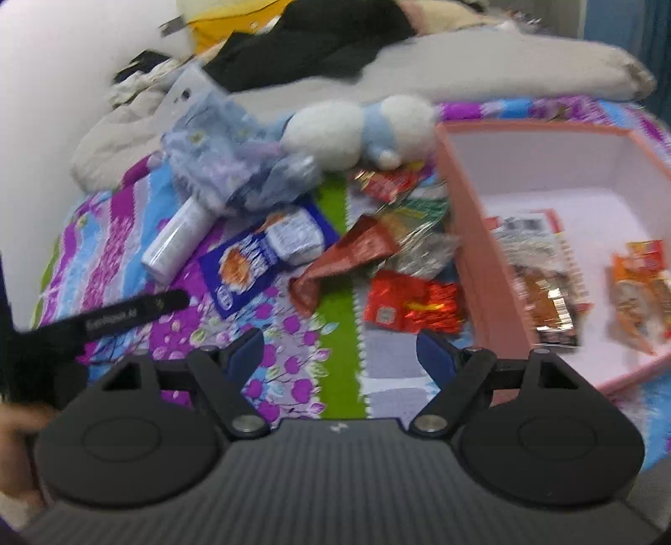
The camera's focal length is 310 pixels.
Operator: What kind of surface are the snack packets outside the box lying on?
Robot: They are lying on a colourful, patterned cloth that looks like bedding.
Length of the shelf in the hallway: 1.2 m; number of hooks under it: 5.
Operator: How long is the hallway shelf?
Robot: The hallway shelf is 1.2 m long.
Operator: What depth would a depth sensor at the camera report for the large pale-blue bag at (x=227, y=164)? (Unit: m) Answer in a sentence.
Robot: From the viewpoint of this photo, the large pale-blue bag at (x=227, y=164) is 0.431 m away.
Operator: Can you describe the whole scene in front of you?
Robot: Your black gripper is in the foreground, facing a brightly patterned cloth with shiny packets, a white cylinder and a soft toy on it. To the right is an open pink box with a few packets inside. Rumpled fabrics and a black cloth are piled at the back.
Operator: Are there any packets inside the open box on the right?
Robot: Yes, there are packets inside the box.
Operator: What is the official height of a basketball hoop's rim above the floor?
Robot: A regulation basketball rim is 10 feet, or about 3.05 metres, above the floor.
